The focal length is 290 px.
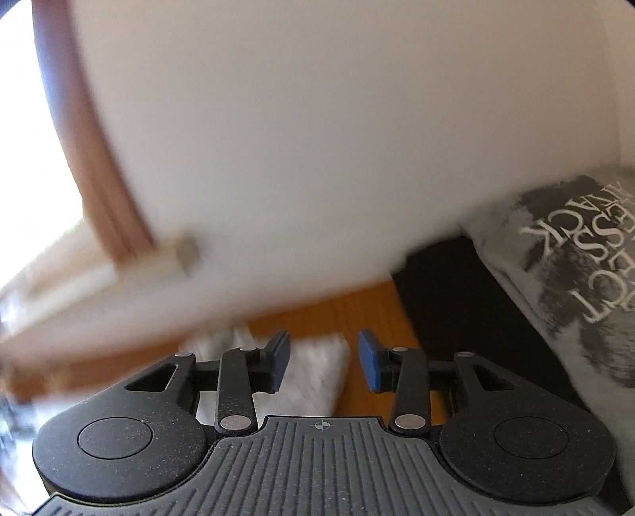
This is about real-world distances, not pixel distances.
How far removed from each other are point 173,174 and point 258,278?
0.13 m

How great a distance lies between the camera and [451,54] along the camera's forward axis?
0.613ft

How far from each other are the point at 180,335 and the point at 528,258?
370mm

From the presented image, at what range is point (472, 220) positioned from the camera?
24.4cm

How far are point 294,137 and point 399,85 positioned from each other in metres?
0.10

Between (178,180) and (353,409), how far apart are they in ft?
0.77

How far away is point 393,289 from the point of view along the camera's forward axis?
28.0 cm

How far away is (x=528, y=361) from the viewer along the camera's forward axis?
0.14 metres

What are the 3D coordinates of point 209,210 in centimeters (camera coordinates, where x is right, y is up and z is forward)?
(-10.1, 4.7, 25.0)

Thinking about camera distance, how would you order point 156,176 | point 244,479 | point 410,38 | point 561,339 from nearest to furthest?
point 244,479
point 561,339
point 410,38
point 156,176

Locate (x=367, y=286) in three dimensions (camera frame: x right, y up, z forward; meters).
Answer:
(0.046, -0.023, 0.296)

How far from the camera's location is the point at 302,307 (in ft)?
0.99

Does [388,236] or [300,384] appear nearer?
[300,384]

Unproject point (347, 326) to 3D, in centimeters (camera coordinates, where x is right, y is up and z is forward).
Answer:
(2.3, -5.6, 25.9)

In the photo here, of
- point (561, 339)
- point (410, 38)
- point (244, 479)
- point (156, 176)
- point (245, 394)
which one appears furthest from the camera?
point (156, 176)

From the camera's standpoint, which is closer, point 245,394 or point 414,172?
point 245,394

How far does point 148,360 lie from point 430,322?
0.32m

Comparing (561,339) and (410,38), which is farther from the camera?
(410,38)

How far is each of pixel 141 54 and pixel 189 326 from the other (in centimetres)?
29.3

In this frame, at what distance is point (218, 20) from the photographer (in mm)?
166

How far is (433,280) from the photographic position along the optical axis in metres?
0.23

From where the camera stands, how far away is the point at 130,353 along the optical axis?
0.33 m

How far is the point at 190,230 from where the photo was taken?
10.16 inches
